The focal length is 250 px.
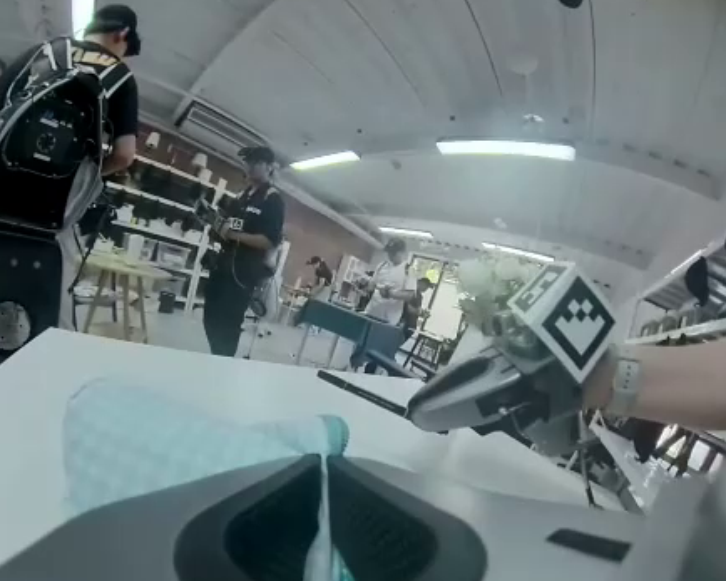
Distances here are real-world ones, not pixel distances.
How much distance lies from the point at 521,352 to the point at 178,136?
4.577 m

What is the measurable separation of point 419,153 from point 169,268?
339.8 centimetres

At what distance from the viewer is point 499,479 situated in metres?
0.280

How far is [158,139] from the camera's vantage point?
2486mm

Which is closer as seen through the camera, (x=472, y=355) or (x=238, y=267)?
(x=472, y=355)

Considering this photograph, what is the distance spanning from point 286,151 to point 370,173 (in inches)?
55.22

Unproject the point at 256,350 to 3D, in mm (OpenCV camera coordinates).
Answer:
(-1230, 684, 2700)

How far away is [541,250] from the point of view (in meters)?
4.102

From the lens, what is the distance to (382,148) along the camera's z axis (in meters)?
3.053

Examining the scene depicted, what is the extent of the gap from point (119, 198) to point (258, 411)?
3.633 metres

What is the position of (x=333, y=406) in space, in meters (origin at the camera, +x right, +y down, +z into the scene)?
(-0.040, 0.170, 0.346)

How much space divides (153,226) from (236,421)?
3637mm

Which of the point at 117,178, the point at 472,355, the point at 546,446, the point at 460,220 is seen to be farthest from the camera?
the point at 460,220

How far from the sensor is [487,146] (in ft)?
6.765

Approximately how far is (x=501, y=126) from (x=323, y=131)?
83.19 inches

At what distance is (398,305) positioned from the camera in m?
2.546

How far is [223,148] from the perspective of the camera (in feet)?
11.241

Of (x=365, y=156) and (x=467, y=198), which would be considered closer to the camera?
(x=365, y=156)

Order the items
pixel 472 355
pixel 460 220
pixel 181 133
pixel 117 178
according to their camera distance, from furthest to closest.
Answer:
pixel 460 220, pixel 181 133, pixel 117 178, pixel 472 355

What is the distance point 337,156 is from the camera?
304.3 cm

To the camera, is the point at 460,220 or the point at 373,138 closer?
the point at 373,138

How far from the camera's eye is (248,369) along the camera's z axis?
361 mm

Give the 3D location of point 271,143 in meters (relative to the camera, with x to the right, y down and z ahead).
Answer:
(-1.321, -2.338, 3.585)
